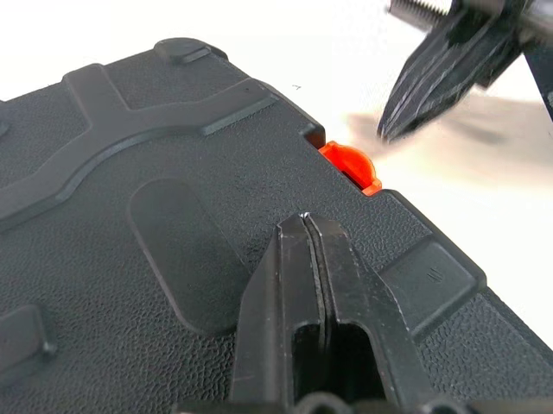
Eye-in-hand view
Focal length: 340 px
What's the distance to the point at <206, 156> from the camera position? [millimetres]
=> 125 mm
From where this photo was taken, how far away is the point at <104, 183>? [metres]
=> 0.119 m
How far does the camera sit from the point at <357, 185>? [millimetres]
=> 122 mm
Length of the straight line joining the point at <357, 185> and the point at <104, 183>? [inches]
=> 3.5 in
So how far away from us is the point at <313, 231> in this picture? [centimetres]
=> 8.4 cm
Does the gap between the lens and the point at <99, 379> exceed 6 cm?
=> Yes
